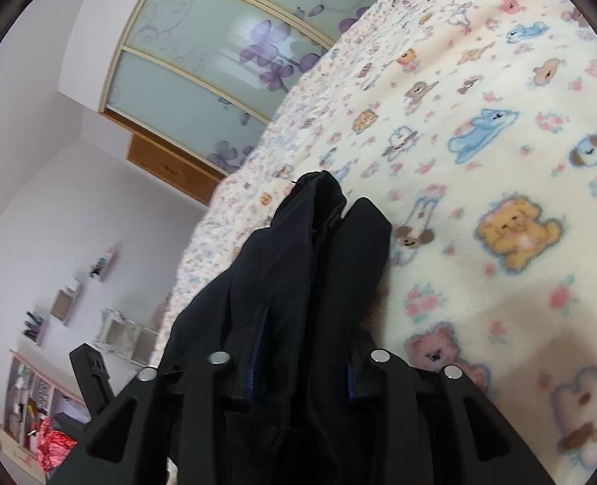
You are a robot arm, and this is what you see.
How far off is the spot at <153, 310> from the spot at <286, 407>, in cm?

About 272 centimeters apart.

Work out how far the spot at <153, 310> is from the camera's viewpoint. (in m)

Its depth is about 2.22 meters.

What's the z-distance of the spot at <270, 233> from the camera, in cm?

The spot at <270, 233> sits about 14 centimeters away.

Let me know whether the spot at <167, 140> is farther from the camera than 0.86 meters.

yes

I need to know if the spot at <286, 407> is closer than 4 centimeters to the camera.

no

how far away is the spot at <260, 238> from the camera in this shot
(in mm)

Depth: 151 millimeters.

